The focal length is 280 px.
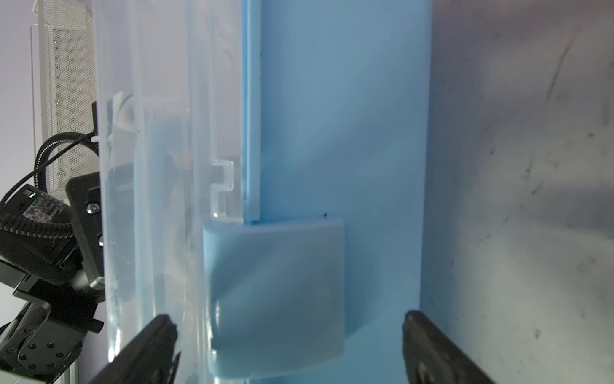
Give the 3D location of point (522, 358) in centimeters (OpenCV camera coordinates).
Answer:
(8.3, 5.9, 12.2)

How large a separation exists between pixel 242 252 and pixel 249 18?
70mm

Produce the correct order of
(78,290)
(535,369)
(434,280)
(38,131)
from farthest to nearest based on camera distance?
(38,131)
(78,290)
(434,280)
(535,369)

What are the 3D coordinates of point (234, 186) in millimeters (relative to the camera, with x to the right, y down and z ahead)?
(-27, -2, 104)

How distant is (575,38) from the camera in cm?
9.6

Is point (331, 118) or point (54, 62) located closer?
point (331, 118)

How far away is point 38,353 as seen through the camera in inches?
9.96

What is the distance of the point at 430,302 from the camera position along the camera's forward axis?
6.42 inches

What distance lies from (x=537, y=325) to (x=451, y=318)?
4.0 centimetres

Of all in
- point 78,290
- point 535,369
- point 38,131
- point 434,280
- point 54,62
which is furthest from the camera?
point 38,131

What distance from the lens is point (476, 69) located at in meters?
0.13

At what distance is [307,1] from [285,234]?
7.3 centimetres

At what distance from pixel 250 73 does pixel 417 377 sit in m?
0.10

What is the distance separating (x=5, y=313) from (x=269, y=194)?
0.82 m

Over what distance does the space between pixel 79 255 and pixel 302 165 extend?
25.9cm

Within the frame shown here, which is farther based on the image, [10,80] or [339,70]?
[10,80]

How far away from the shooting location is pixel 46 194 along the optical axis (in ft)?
0.79

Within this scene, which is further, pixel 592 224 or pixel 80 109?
pixel 80 109

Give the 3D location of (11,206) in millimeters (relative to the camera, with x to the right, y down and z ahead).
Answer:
(-249, 12, 220)

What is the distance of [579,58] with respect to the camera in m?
0.10

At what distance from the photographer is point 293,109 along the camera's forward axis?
96 mm

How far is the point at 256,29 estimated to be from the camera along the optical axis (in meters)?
0.09

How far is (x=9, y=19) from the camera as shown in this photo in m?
0.51
